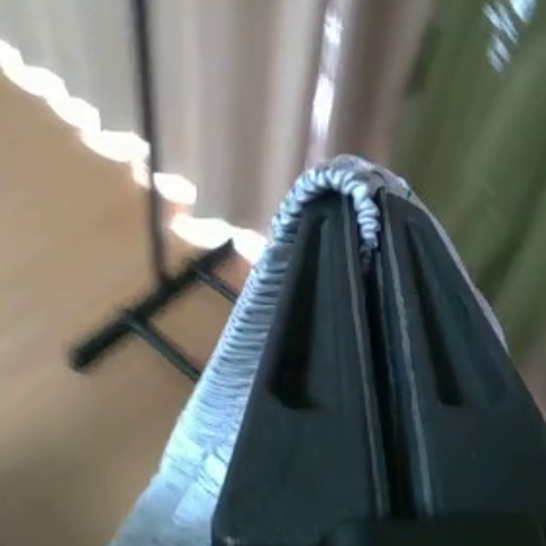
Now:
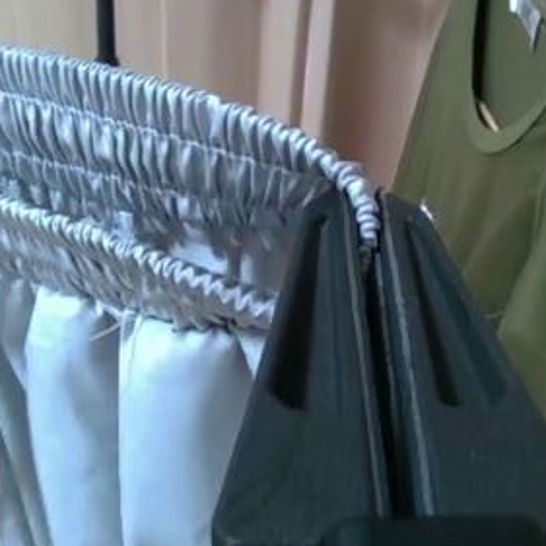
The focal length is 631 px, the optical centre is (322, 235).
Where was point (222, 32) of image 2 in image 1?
out of view
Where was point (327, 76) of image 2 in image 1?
out of view
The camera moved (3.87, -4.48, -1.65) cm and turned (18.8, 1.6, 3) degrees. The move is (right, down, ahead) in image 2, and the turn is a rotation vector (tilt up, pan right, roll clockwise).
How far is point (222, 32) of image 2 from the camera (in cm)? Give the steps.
Match in image 1: out of view, so can't triangulate
Depth by eye: about 72.4 cm
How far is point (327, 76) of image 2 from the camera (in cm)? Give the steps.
Match in image 1: out of view, so can't triangulate
Depth by eye: about 69.9 cm
